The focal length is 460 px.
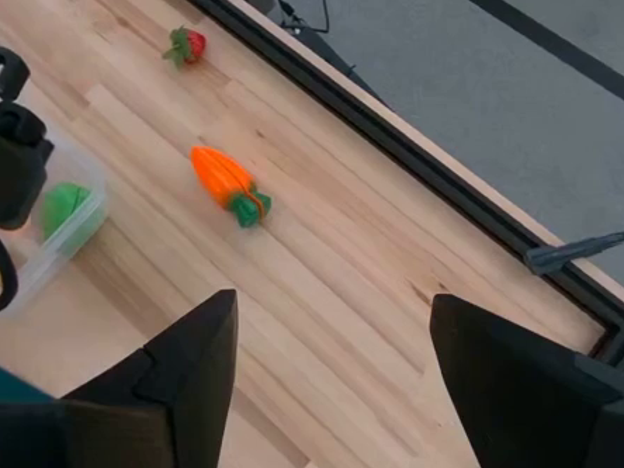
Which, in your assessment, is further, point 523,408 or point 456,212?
point 456,212

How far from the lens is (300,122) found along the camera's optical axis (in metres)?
0.455

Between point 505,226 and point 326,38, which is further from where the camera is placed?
point 326,38

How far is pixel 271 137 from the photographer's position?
45.0 cm

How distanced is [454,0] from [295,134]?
131.7cm

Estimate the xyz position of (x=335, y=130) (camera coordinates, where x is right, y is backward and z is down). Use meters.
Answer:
(0.022, -0.453, -0.102)

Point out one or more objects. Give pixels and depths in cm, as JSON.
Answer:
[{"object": "dark frame rail", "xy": [402, 146], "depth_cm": 43.5}, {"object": "carrot", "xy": [226, 182], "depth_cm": 40.0}, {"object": "container", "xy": [72, 238], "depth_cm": 36.1}, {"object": "bare desk", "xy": [304, 301], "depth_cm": 40.5}]

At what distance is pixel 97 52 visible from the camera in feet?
1.566

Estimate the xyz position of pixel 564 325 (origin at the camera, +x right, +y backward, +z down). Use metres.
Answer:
(0.215, -0.403, 0.078)

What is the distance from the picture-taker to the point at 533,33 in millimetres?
1460

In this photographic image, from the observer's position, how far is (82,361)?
386 millimetres

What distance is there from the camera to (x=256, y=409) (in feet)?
1.240

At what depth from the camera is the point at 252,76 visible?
46.9cm

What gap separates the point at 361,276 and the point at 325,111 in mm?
168

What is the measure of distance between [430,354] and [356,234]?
0.401 ft

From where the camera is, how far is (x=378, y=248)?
16.50 inches

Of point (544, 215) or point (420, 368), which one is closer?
point (420, 368)

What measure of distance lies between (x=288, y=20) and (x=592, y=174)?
39.39 inches
